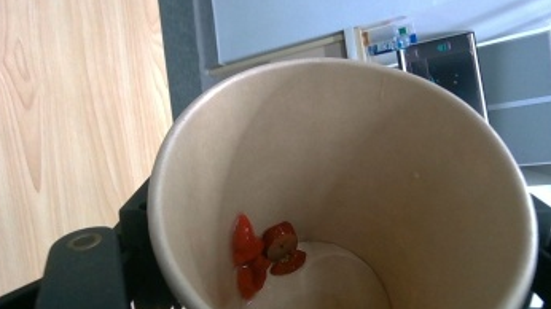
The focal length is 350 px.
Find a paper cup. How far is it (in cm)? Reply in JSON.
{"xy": [343, 201], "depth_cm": 13.4}
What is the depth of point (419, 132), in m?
0.095
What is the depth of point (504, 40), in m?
1.827
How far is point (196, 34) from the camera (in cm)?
161.0
